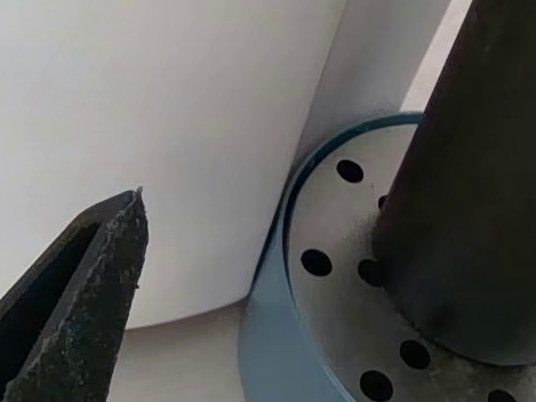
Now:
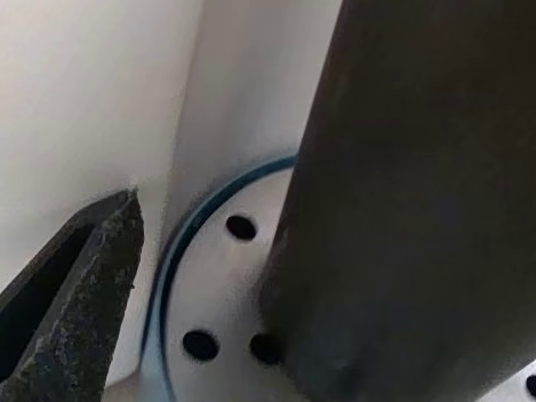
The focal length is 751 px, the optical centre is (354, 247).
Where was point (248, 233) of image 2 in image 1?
[356, 176]
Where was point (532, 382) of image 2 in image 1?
out of view
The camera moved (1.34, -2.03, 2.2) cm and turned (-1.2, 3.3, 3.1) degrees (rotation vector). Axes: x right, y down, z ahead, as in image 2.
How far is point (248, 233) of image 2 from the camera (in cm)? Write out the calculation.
In image 1: (356, 176)
Lens distortion: small
With the camera's turn undone = (356, 176) rotated by (1.2, -3.3, -3.1) degrees = (308, 161)
Parallax in y = 161 - 233 = -72 px
Pixels from centre = 161 - 247 = -86 px
Depth = (focal length · move down - pixels from centre · move ahead) / parallax = (751 · (-2.03) - (-86) · 2.2) / (-72) = (-1524.53 - (-189.2)) / (-72) = -1335.33 / (-72) = 18.5 cm
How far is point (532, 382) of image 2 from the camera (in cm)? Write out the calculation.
In image 1: out of view, so can't triangulate
Depth by eye ≈ 18.8 cm
